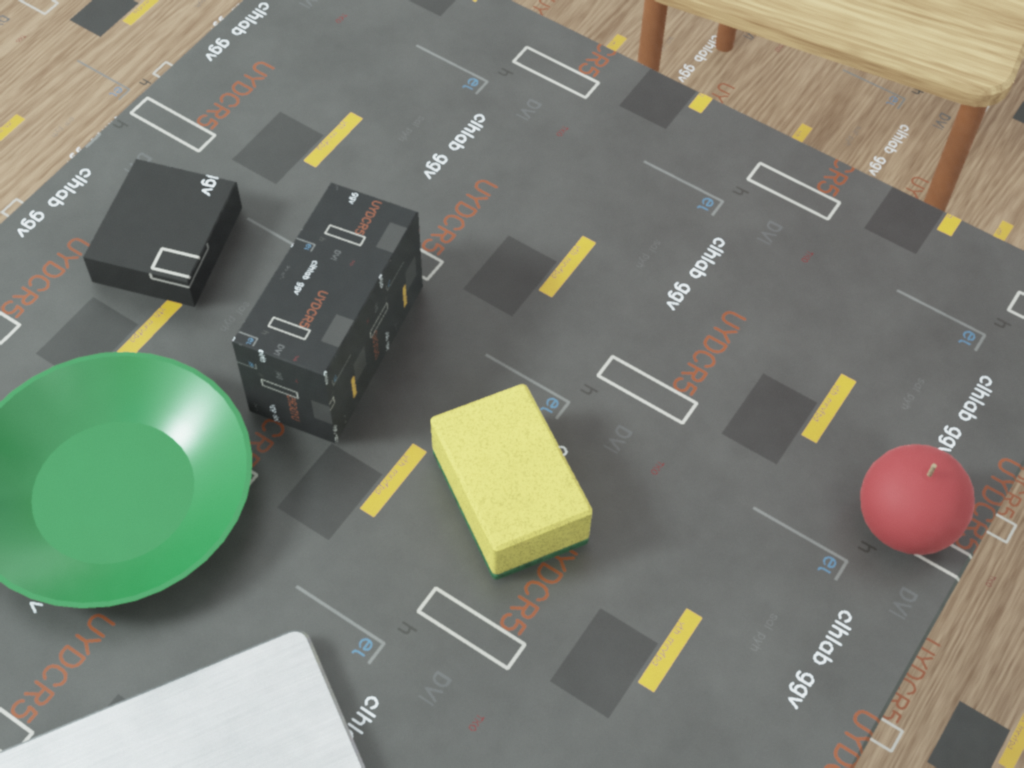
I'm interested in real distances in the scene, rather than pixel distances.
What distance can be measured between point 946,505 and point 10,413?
522 mm

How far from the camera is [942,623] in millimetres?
1813

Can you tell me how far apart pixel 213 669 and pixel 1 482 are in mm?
170

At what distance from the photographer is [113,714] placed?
0.783 m

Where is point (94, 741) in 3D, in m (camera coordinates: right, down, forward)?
(-0.213, 0.182, 0.775)

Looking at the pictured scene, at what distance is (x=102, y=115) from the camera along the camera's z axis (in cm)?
221.9

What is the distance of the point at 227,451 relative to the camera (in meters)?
0.861

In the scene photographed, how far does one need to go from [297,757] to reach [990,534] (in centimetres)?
130.7

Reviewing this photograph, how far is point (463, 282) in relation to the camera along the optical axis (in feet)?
3.107

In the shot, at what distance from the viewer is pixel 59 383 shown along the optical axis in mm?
880

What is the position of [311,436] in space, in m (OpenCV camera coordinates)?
(-0.117, 0.031, 0.887)

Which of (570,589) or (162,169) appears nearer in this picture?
(570,589)

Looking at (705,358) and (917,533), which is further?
(705,358)

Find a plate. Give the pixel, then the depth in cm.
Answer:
(116, 478), 86.5 cm

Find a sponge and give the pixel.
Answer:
(510, 481)

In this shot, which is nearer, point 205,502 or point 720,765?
point 720,765

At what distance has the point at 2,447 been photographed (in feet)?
2.825

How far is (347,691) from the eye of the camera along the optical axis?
0.804 m

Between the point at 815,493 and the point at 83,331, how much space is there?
0.447 metres
